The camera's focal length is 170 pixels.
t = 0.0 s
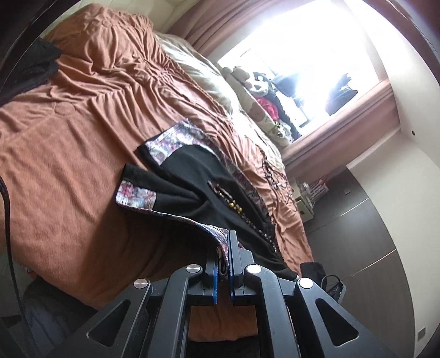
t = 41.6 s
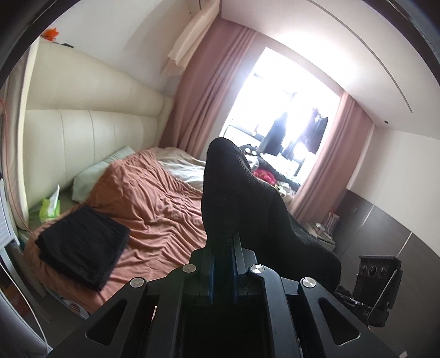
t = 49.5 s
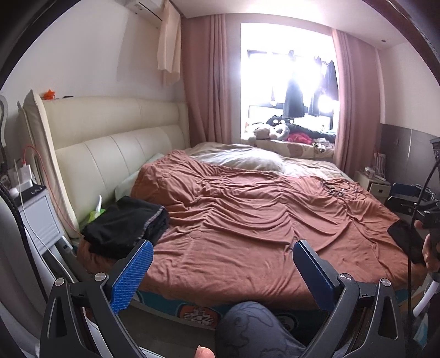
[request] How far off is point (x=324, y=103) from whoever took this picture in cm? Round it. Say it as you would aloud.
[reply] two hundred eight centimetres
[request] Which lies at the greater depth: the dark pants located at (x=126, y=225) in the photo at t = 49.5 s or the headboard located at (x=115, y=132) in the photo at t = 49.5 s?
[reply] the headboard
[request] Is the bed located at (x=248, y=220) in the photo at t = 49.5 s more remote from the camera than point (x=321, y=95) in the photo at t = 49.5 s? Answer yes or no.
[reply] no
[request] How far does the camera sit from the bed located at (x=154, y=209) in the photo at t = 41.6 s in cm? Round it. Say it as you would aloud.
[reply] seventy-eight centimetres
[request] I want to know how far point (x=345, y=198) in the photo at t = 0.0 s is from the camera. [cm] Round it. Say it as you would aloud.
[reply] one hundred fifty-nine centimetres
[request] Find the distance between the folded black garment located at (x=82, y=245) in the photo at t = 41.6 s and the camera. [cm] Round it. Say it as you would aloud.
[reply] thirty-two centimetres
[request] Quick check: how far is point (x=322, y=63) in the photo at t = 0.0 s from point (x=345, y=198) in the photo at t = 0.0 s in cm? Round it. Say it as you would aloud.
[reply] one hundred seventy-four centimetres
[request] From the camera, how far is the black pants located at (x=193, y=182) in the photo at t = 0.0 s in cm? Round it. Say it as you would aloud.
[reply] thirty-nine centimetres
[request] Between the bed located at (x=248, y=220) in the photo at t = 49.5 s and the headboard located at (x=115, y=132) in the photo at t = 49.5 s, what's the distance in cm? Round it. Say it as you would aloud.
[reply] ninety-three centimetres
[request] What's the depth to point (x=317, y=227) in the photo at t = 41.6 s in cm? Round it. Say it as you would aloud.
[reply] one hundred eighty centimetres
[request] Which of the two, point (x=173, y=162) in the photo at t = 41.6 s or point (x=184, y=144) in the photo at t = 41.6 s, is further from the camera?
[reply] point (x=184, y=144) in the photo at t = 41.6 s
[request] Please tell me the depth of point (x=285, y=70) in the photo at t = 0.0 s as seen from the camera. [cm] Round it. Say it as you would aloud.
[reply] one hundred seventy-three centimetres
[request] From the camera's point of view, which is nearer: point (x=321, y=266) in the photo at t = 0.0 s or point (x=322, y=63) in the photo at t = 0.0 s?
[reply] point (x=321, y=266) in the photo at t = 0.0 s
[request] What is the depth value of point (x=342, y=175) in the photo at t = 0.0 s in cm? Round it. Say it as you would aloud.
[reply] one hundred seventy-seven centimetres
